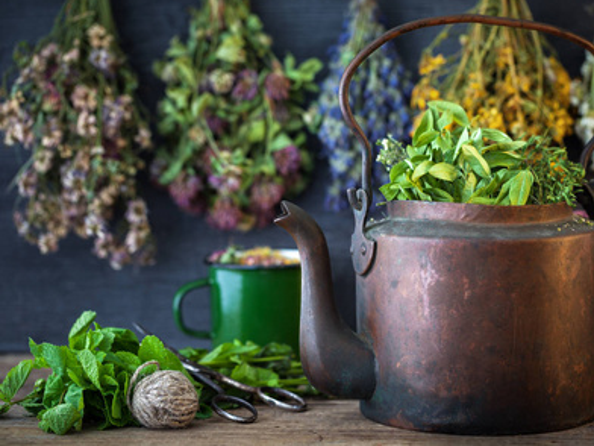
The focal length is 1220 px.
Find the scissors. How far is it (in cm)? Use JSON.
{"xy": [225, 380], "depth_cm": 93.1}
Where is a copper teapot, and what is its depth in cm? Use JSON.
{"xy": [461, 299], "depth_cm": 83.2}
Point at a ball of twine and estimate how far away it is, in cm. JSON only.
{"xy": [162, 398], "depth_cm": 84.8}
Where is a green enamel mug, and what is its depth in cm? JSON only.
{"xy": [249, 302], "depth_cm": 113.1}
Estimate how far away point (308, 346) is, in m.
0.885
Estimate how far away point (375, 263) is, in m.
0.866
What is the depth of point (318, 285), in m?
0.892
